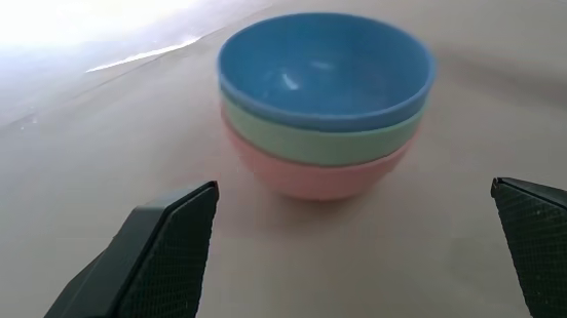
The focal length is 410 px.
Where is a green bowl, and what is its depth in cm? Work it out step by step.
Location: (286, 143)
Edges: (232, 126), (408, 140)
Apparent span = √((408 - 232)² + (140 - 126)²) = 177 px
Real span ≈ 9.7 cm
Distance from the camera = focal length · real span / apparent span = 410 · 9.7 / 177 = 22.5 cm
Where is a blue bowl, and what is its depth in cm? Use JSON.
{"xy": [320, 71], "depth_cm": 29.6}
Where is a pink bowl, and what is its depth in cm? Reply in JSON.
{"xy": [306, 182], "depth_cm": 22.2}
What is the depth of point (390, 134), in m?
0.209
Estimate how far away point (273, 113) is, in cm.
19.7
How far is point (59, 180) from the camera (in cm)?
25.4
